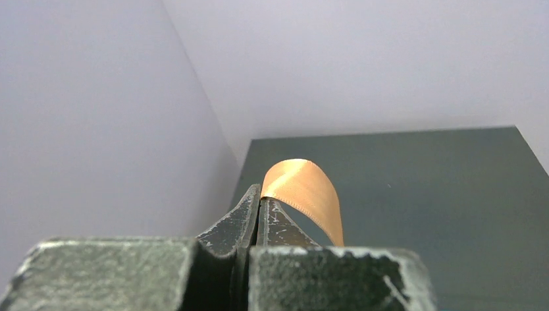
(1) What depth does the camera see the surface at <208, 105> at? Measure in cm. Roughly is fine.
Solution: 53 centimeters
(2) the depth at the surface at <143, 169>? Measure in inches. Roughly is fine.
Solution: 14 inches
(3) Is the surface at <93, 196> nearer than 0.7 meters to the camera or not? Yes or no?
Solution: yes
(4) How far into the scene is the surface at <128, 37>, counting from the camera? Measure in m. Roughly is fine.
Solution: 0.36 meters
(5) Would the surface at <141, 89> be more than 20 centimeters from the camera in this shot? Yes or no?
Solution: yes
